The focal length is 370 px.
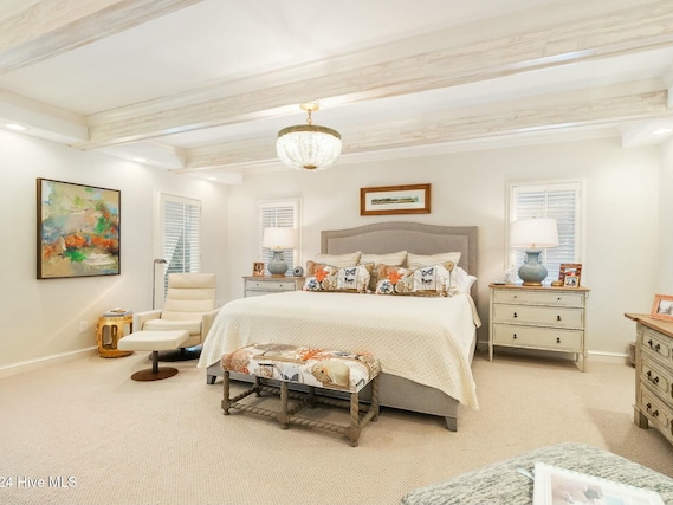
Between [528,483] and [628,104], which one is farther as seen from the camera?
[628,104]

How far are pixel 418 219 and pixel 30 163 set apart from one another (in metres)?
4.32

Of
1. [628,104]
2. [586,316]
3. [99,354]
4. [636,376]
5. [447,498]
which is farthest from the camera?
[99,354]

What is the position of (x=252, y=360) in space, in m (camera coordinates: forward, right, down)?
(2.56, -0.58, 0.75)

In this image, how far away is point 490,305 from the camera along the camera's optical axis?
4.00 meters

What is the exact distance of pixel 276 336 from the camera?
300cm

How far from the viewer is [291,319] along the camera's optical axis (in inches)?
117

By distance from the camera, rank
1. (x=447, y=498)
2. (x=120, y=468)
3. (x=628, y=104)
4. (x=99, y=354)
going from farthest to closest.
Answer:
(x=99, y=354)
(x=628, y=104)
(x=120, y=468)
(x=447, y=498)

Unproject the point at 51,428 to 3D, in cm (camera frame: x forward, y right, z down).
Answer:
(250, -190, 117)

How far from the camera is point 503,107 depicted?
3.40m

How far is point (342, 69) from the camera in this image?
8.82 feet

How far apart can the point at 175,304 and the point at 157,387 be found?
4.36ft

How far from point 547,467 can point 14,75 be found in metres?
4.32

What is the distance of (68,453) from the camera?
220 centimetres

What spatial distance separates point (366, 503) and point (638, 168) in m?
4.26

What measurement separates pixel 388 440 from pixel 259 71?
2.86m

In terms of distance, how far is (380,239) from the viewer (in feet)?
15.9

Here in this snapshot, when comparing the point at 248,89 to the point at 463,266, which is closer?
the point at 248,89

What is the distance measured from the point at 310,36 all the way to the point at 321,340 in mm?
2144

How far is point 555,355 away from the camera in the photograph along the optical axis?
13.5ft

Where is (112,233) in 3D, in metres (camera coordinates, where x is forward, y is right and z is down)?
(4.52, -2.70, -0.23)

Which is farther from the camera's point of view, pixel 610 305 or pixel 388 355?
pixel 610 305

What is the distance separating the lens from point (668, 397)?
202cm
